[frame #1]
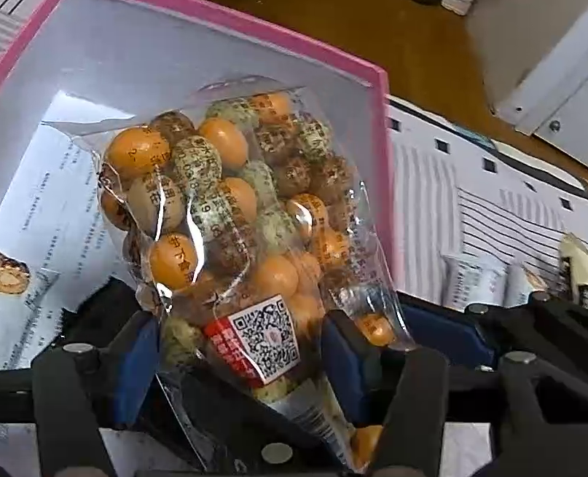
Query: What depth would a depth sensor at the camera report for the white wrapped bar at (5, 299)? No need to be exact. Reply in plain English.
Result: It's roughly 27 cm from the lens.
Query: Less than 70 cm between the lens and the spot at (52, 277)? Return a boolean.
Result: true
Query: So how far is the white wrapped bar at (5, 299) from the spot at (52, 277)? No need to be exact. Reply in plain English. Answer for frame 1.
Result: Roughly 3 cm in a straight line.
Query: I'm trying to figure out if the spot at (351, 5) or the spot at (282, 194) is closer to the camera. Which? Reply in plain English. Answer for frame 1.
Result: I'd say the spot at (282, 194).
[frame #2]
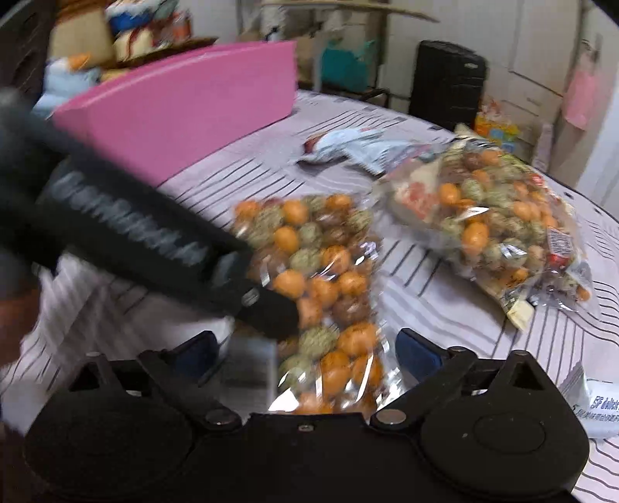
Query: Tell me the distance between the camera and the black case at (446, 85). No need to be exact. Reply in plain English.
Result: About 108 cm from the camera.
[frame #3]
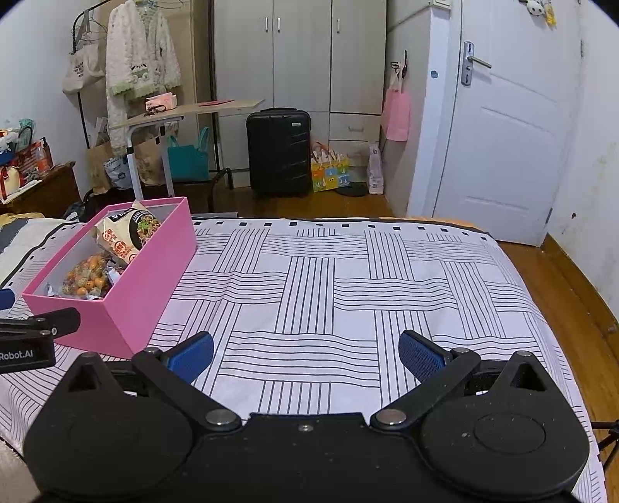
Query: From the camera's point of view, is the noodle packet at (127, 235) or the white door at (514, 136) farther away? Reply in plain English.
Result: The white door is further away.
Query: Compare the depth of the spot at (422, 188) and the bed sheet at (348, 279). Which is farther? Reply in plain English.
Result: The spot at (422, 188) is farther.
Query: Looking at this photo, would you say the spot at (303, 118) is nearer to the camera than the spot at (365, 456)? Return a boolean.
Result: false
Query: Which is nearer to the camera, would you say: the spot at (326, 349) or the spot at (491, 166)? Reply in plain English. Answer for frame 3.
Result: The spot at (326, 349), by the look of it.
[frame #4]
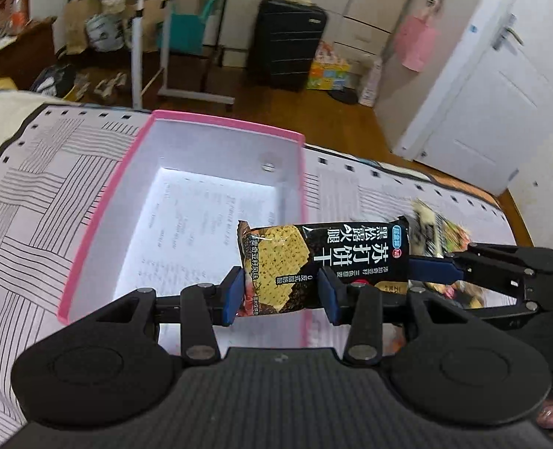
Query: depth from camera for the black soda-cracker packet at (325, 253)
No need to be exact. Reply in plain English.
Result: That's 17 cm.
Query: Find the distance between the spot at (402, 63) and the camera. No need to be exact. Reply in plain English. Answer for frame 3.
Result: Somewhere near 118 cm.
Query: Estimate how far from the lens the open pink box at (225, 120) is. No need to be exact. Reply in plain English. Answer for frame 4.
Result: Around 34 cm.
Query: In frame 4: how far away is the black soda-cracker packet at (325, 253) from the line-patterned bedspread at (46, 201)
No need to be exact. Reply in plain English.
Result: Somewhere around 40 cm.
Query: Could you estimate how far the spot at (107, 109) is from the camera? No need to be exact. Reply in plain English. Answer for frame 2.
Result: The depth is 17 cm.
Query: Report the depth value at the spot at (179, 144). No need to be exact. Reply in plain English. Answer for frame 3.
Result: That's 175 cm.
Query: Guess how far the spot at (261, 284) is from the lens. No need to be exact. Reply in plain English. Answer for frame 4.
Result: Roughly 16 cm.
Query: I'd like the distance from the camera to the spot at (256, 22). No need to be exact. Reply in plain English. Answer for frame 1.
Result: It's roughly 31 cm from the lens.
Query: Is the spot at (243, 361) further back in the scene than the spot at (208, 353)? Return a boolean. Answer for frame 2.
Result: true
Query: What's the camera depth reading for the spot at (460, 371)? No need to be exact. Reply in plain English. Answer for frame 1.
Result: Maybe 10 cm.
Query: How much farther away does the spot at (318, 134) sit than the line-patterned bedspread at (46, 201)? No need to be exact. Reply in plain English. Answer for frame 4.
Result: About 102 cm.
